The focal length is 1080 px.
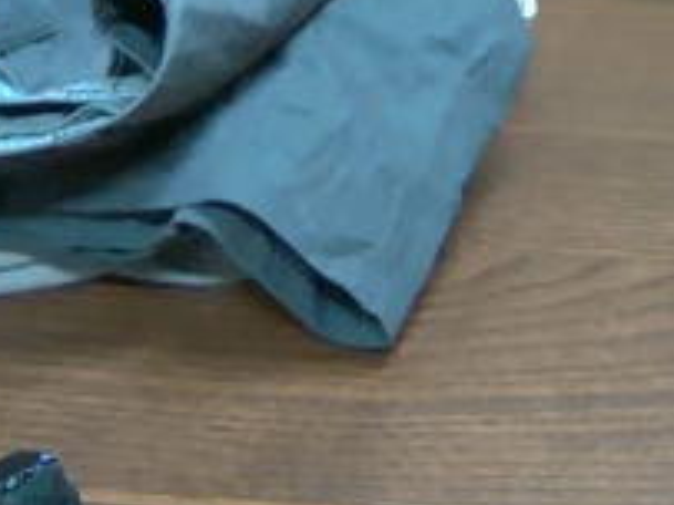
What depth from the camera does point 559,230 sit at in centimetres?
41.1

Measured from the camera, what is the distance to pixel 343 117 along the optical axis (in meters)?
0.348

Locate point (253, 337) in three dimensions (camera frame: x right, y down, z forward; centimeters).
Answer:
(-2.5, 2.7, 37.3)

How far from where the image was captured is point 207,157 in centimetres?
33.1

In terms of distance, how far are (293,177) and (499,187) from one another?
130 mm

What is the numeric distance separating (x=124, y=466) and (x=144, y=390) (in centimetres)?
3.0

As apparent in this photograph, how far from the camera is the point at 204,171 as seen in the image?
0.328 m

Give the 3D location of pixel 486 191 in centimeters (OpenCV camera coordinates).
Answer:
(6.0, -2.5, 43.4)

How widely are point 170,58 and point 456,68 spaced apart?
0.373 ft

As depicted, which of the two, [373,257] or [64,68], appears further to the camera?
[64,68]

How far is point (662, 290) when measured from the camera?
0.379 meters

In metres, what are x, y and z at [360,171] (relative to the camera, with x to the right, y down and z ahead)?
(0.008, -0.026, 0.344)

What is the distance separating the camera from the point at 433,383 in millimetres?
349

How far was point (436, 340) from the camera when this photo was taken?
366 mm

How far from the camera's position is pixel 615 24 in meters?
0.556

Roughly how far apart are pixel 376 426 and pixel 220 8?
131mm

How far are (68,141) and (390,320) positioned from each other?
0.351 feet

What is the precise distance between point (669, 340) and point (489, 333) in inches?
2.40

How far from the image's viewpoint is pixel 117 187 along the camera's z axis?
342mm
